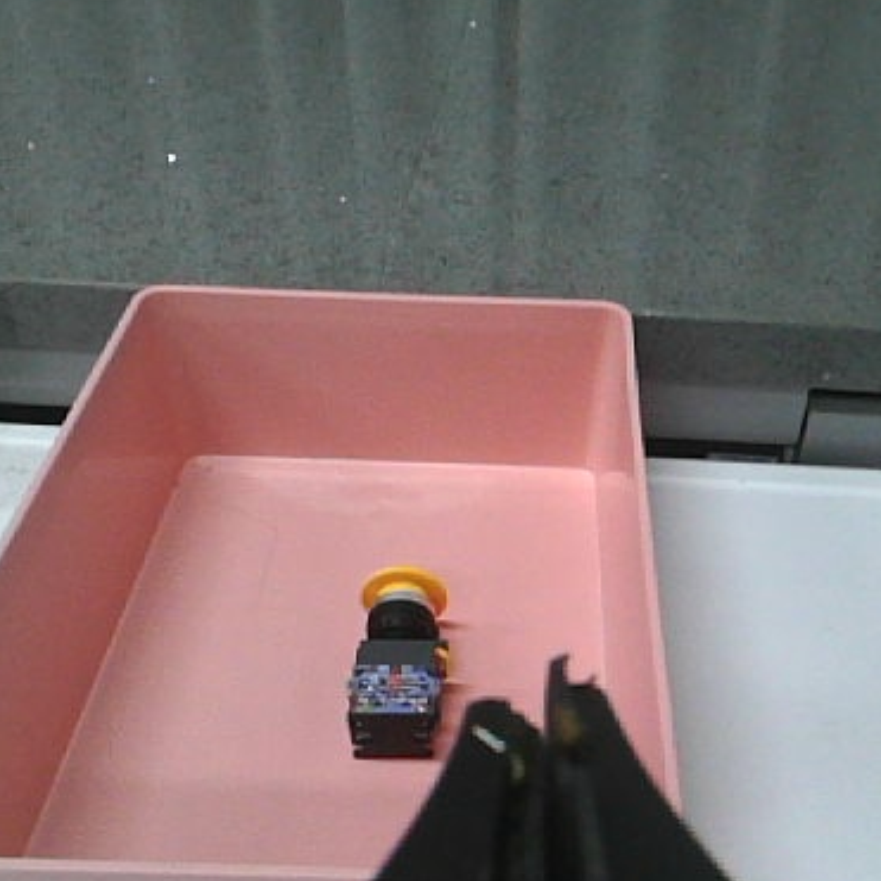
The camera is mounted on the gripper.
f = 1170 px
Query: How far from the camera would you say the pink plastic bin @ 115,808 is?
Result: 45.2cm.
Query: If I want the jaws centered on the pink plastic bin vertically in the wrist view, how far up or down do I go?
Result: Down by 21.1cm.
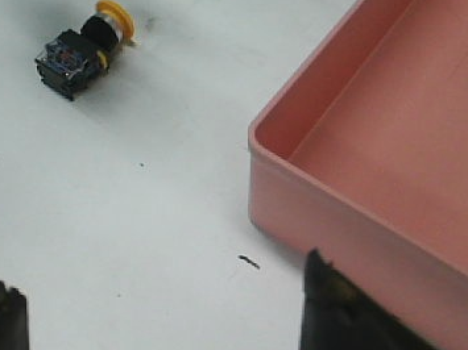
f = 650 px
Query: How far from the camera would you say the pink plastic bin @ 413,151 is?
Result: 45.5cm.
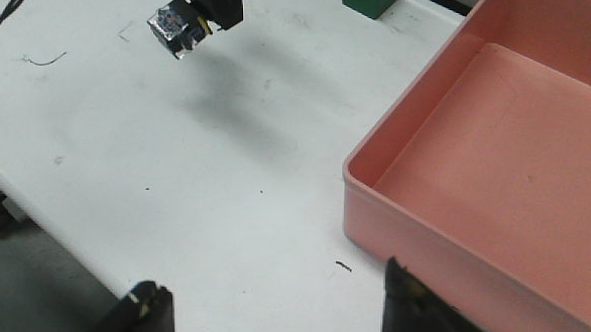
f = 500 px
Query: How far from the camera would you say the pink plastic bin @ 468,182 is?
Result: 45.8cm.
